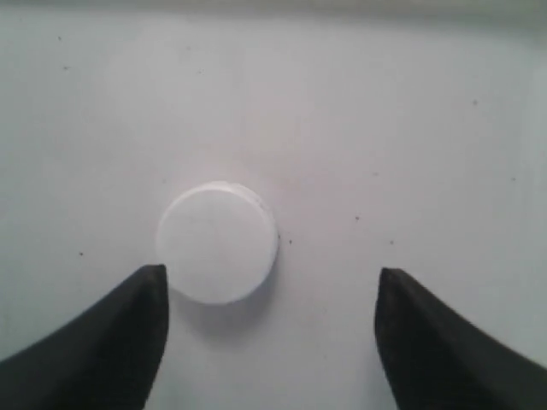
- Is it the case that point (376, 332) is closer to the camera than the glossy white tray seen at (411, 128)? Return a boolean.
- true
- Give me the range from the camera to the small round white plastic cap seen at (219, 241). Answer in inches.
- 6.0in
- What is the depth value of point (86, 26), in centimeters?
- 16.6cm
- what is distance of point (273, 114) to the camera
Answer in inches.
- 6.2in
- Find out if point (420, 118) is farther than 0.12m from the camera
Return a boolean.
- true
